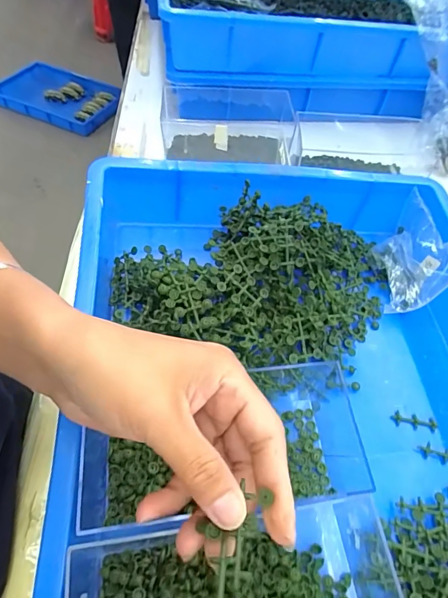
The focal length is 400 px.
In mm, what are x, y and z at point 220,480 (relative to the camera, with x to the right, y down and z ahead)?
(-1, 84, 183)

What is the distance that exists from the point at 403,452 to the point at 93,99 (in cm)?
201.9

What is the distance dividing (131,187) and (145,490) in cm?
27.4

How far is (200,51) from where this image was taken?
55.1 cm

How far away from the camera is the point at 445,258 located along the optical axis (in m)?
0.386

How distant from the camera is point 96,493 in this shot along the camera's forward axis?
0.288 metres

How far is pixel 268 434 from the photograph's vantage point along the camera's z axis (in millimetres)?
200

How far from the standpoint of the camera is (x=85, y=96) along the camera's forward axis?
190.4 centimetres

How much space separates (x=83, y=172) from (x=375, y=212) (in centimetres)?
157.4

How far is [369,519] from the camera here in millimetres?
289

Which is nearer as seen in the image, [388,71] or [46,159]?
[388,71]

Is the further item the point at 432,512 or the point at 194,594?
the point at 432,512

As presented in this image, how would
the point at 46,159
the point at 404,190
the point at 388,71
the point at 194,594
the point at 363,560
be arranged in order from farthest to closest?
the point at 46,159
the point at 388,71
the point at 404,190
the point at 363,560
the point at 194,594

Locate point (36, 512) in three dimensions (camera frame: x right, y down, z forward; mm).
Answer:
(-138, 157, 293)

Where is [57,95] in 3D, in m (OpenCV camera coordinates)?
(-0.760, -0.926, 1.885)

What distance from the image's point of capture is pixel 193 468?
0.592 ft

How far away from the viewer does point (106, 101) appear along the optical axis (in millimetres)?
1870

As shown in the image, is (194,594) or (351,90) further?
(351,90)

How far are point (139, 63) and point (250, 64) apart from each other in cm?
26.6

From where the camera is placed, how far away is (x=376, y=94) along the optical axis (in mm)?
625

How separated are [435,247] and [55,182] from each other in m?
1.750

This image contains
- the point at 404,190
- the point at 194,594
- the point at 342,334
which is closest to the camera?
the point at 194,594

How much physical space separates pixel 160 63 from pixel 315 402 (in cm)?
70.8
